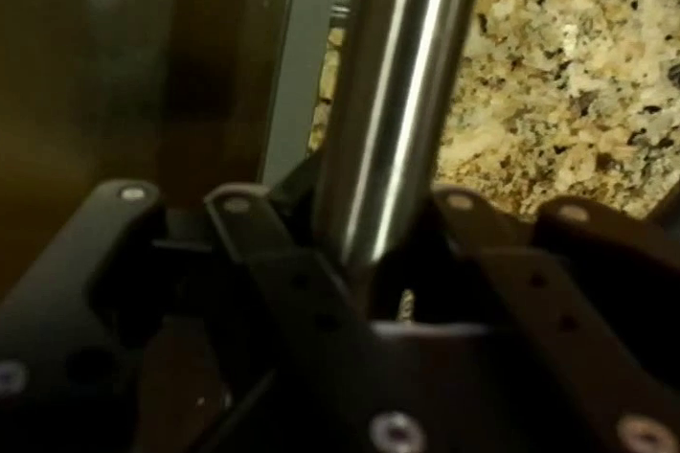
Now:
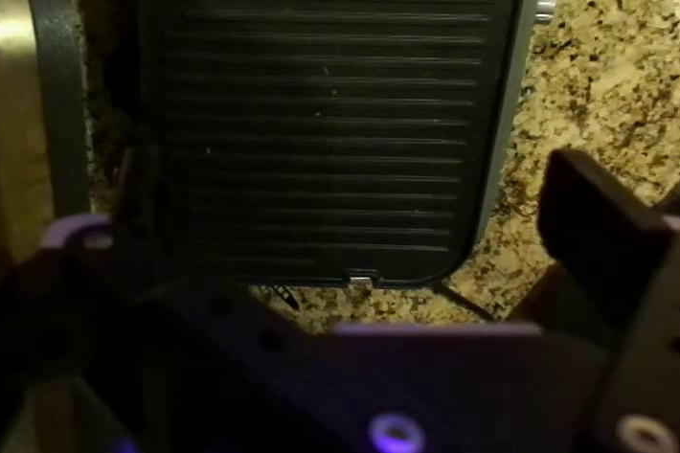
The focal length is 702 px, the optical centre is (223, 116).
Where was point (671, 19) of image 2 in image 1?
[558, 58]
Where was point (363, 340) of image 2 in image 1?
on the gripper
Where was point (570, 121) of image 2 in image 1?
hidden
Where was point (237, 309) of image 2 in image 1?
on the gripper
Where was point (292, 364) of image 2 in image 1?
on the gripper
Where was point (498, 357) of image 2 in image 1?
on the gripper
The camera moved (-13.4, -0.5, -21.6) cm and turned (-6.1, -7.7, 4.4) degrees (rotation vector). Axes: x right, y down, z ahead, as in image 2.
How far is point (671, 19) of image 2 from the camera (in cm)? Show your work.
Same point in image 1: (558, 58)
Lens distortion: small
Corrected for the turn = (558, 58) rotated by (6.1, 7.7, -4.4) degrees = (681, -58)
Shift in y = -58 - 19 = -77 px
Pixels from centre = -58 - 116 = -174 px
Depth = (focal length * move down - pixels from centre * move ahead) / shift = (702 * (-0.5) - (-174) * (-21.6)) / (-77) = (-351 - 3758.4) / (-77) = -4109.4 / (-77) = 53.4 cm
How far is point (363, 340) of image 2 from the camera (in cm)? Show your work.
Same point in image 1: it moves with the camera, so can't triangulate
Depth ≈ 9.3 cm
